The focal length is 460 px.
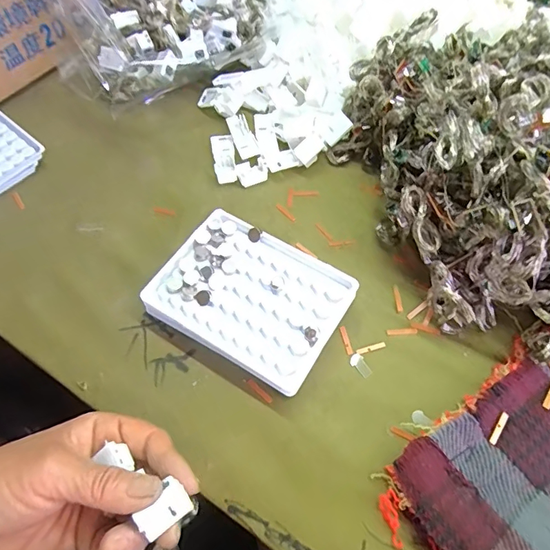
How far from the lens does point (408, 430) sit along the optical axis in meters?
0.29

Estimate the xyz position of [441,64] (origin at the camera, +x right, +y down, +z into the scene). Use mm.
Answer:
(141, -178, 384)

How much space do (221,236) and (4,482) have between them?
0.667 ft

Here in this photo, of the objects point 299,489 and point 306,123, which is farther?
point 306,123

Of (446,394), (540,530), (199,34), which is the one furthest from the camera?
(199,34)

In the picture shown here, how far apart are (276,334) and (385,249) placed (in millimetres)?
118

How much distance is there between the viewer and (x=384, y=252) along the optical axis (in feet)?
1.20

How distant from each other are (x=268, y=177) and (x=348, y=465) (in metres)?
0.24

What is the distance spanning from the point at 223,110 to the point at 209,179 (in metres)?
0.08

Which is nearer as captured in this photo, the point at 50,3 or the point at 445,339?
the point at 445,339

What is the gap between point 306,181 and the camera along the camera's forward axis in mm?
406

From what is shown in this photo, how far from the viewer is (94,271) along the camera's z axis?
375 mm

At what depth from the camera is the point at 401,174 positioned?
1.130 feet

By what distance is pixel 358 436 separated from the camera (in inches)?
11.62

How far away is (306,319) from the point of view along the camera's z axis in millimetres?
319

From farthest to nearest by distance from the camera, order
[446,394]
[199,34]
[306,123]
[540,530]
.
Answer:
[199,34] → [306,123] → [446,394] → [540,530]

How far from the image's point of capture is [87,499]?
23.3cm

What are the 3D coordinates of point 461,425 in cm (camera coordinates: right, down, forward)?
(11.4, 9.2, 27.5)

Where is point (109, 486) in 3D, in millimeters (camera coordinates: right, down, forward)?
(-84, 108, 236)

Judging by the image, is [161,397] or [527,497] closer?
[527,497]

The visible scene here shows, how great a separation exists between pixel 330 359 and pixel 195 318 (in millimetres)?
99

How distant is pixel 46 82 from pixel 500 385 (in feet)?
1.68

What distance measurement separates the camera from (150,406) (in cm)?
31.5
